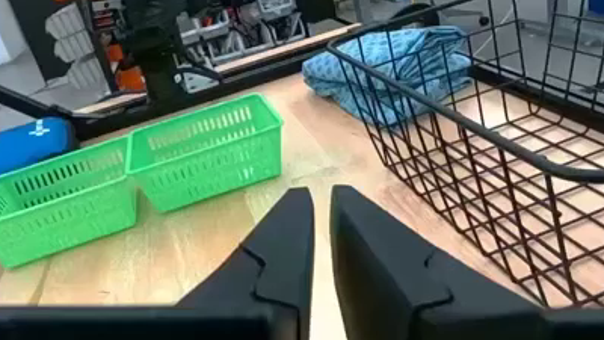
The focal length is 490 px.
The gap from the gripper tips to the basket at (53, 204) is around 37.7 cm.
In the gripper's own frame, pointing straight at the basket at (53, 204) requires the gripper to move down.
